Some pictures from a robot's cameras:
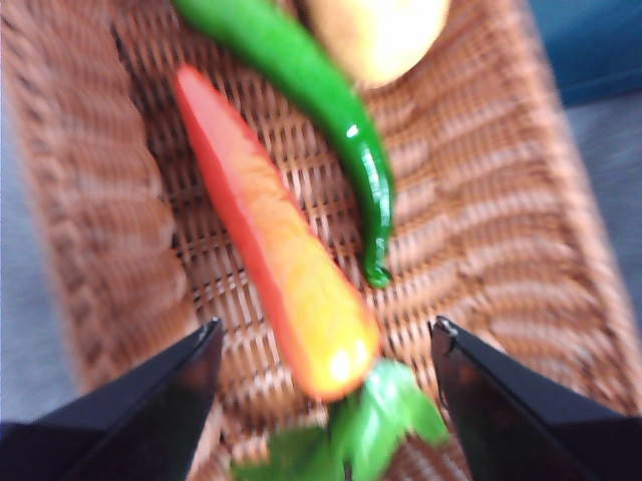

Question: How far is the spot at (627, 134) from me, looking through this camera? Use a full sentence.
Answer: The distance between the lens and the spot at (627, 134) is 0.272 m.

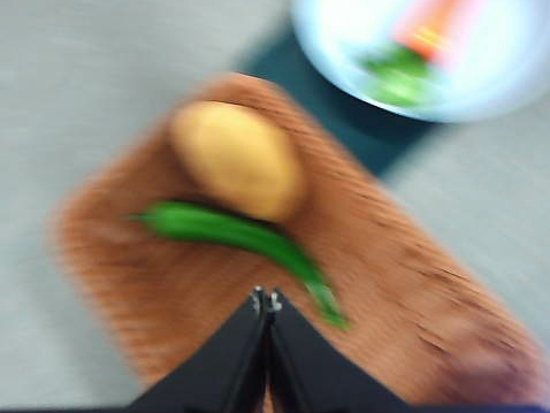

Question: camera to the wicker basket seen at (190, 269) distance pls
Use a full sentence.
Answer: The wicker basket seen at (190, 269) appears at a camera distance of 0.402 m.

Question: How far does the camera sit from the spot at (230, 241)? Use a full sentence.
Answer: In camera coordinates, the spot at (230, 241) has a depth of 0.381 m.

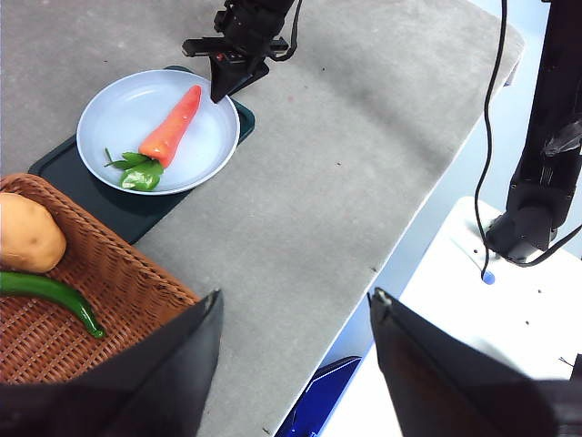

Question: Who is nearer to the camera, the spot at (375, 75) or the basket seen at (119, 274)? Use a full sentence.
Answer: Comparing the spot at (375, 75) with the basket seen at (119, 274), the nearer to the camera is the basket seen at (119, 274).

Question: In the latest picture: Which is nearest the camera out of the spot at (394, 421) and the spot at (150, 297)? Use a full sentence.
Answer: Of the spot at (394, 421) and the spot at (150, 297), the shallower in depth is the spot at (150, 297).

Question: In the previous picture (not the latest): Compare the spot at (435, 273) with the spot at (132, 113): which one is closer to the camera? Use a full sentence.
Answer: Comparing the spot at (435, 273) with the spot at (132, 113), the nearer to the camera is the spot at (435, 273).

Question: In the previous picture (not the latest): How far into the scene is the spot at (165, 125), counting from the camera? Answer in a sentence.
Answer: The camera's distance to the spot at (165, 125) comes out to 0.385 m.

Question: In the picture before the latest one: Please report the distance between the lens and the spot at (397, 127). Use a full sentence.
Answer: Seen from the camera, the spot at (397, 127) lies at a depth of 0.421 m.

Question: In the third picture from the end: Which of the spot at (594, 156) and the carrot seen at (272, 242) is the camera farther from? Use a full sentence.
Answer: Of the spot at (594, 156) and the carrot seen at (272, 242), the one with the larger depth is the spot at (594, 156).

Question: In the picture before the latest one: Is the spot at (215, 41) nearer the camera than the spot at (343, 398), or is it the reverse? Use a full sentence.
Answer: Of the two, the spot at (215, 41) and the spot at (343, 398), the one nearest the camera is the spot at (343, 398).

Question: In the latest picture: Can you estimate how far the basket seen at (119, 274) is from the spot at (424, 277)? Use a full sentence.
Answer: The real-world distance between the spot at (424, 277) and the basket seen at (119, 274) is approximately 0.397 m.

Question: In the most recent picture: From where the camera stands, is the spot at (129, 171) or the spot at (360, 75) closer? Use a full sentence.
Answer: Out of the spot at (129, 171) and the spot at (360, 75), closest to the camera is the spot at (129, 171).

